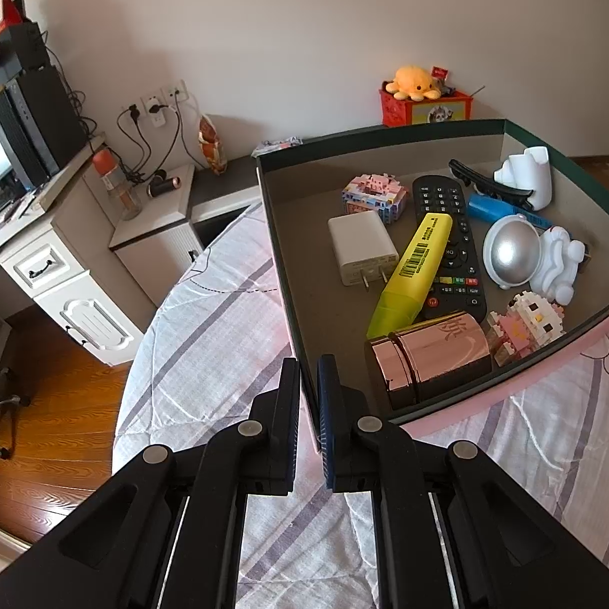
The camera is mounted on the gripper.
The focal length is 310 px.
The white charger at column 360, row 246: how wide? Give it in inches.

about 1.5 in

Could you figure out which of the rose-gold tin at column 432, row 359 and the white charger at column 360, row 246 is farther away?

the white charger

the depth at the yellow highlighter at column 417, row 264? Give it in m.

about 0.177 m

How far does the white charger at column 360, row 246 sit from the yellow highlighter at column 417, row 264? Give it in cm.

about 4.0 cm

